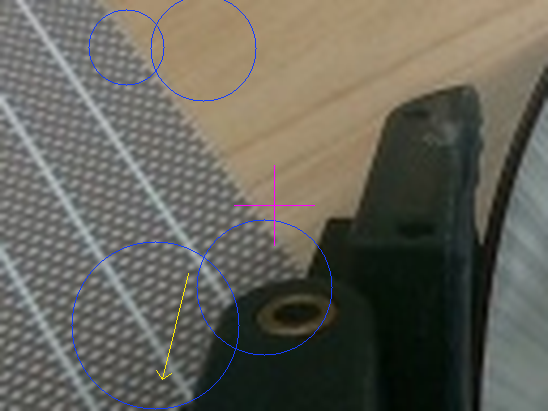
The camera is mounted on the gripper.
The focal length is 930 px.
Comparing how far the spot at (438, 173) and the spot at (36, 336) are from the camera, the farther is the spot at (36, 336).
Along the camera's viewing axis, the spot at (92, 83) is 185 millimeters out.
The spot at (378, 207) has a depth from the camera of 82 millimeters.
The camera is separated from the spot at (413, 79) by 172 millimeters.
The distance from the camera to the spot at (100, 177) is 175 millimeters.
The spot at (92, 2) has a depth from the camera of 193 millimeters.
